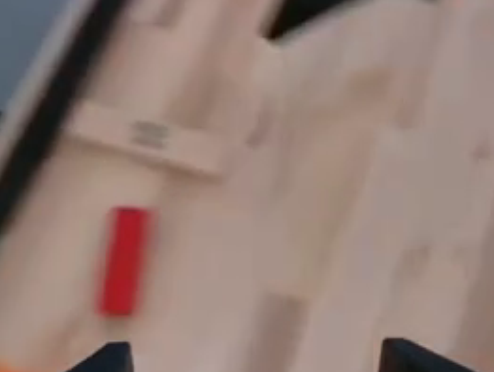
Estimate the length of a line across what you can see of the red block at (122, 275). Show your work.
True span ≈ 7.5 cm
Edge pixels: (117, 315), (132, 209)
Span in the image = sqrt((132 - 117)^2 + (315 - 209)^2) = 107 px
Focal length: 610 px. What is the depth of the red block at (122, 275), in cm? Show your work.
Distance from the camera = focal length * true span / span in the image = 610 * 7.5 / 107 = 42.8 cm
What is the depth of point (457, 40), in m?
0.464
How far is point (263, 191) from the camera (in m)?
0.439
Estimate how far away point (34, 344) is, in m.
0.419
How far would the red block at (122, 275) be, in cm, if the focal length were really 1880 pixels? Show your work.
Distance from the camera = focal length * true span / span in the image = 1880 * 7.5 / 107 = 131.8 cm
